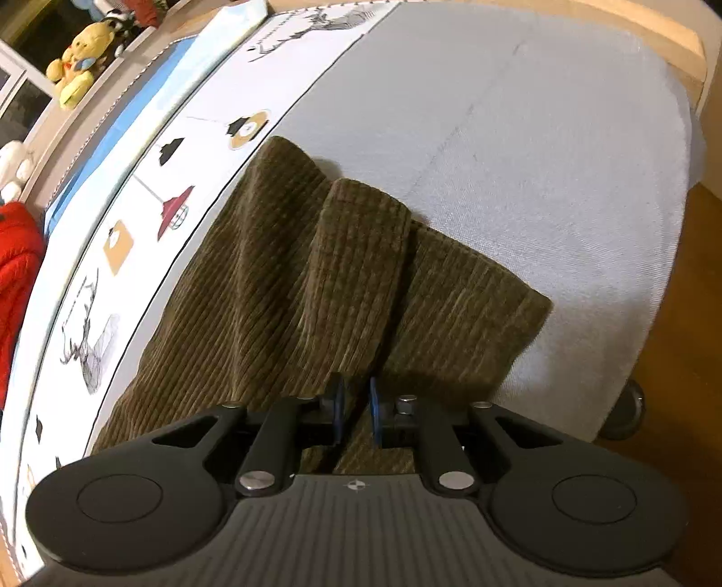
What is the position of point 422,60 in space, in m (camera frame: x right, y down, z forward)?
(0.065, -0.254, 0.285)

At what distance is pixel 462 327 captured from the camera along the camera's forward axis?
16.0 centimetres

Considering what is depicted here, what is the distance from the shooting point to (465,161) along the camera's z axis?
0.228m

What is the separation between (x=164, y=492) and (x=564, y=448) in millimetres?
83

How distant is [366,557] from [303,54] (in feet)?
1.679

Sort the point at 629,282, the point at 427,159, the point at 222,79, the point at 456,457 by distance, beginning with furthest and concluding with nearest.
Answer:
1. the point at 222,79
2. the point at 427,159
3. the point at 629,282
4. the point at 456,457

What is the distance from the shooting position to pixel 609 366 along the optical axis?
0.152 m

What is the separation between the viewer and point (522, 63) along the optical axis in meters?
0.238

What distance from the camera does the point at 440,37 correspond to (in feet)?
0.947

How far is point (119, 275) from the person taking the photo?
1.233 feet

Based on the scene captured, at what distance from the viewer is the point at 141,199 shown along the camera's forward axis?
1.368 feet

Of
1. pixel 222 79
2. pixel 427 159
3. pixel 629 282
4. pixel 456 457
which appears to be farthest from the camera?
pixel 222 79

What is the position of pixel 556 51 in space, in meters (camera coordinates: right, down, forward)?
(0.200, -0.257, 0.229)

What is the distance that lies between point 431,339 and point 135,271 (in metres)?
0.377

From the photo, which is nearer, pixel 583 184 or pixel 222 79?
pixel 583 184

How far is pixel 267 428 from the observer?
0.077m

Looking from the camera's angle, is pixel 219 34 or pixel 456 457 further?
pixel 219 34

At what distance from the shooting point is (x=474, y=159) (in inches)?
8.91

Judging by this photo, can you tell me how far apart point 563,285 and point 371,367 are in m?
0.124

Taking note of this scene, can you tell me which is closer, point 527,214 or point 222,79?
point 527,214

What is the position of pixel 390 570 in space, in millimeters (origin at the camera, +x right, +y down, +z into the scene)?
(4, 38, 37)

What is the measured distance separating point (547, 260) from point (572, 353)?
59 millimetres

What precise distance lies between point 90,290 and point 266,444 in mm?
533
